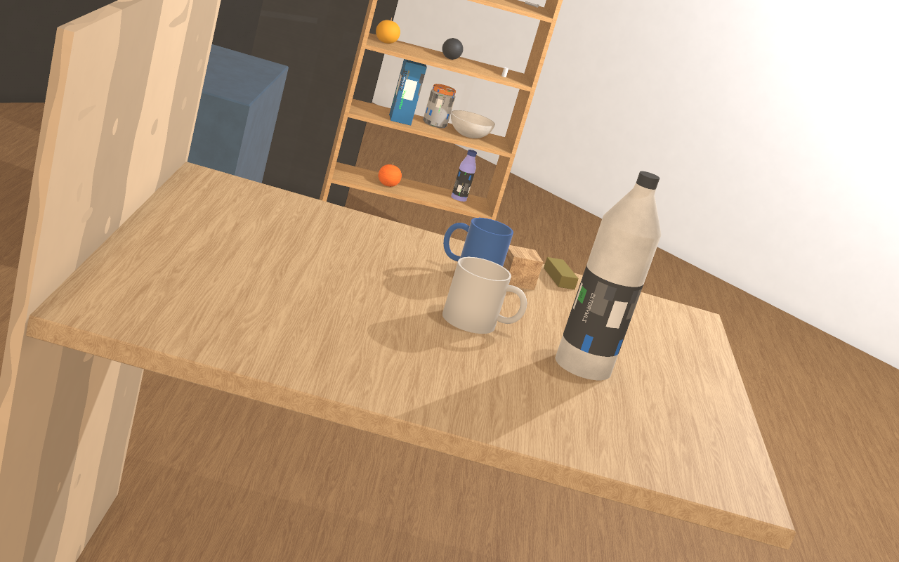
Query: Tell me the distance from the camera to the bottle @ column 612, row 283. No need to be exact. Tell me briefly.
Result: Looks like 1.8 meters.
Query: distance from the block @ column 523, row 267 to the bottle @ column 612, row 283? No need to be exact. Tell me briefly.
Result: Estimated: 0.3 meters.
Query: Depth order question: does the spot at column 610, row 329 come after the block @ column 523, row 267 going away from the camera?
Result: no
Query: Is the spot at column 793, row 251 located more distant from the camera compared to the spot at column 463, row 289?
Result: yes
Query: camera to the mug @ column 480, row 296 longer than camera to the spot at column 206, row 132?
Result: no
